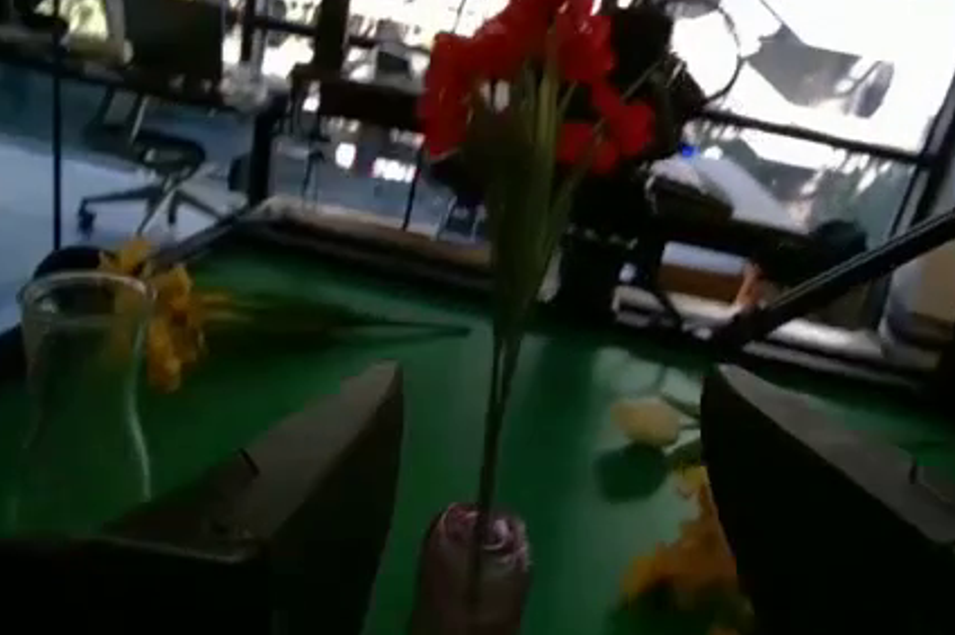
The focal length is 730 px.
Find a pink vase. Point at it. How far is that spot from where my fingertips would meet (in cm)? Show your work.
Where the fingertips would meet: pixel (558, 393), depth ≈ 11.0 cm
Pink vase: pixel (458, 573), depth ≈ 26.4 cm
Forward = object depth − fingertip depth = 26.4 − 11.0 = 15.4 cm
Right of the fingertips ≈ -2.2 cm
Down from the fingertips ≈ 9.2 cm
Straight-line distance = √(forward² + right² + down²) = √(15.4² + (-2.2)² + 9.2²) = 18.1 cm
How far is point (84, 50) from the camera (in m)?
2.046
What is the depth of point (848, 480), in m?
0.069
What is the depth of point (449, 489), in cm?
43.5
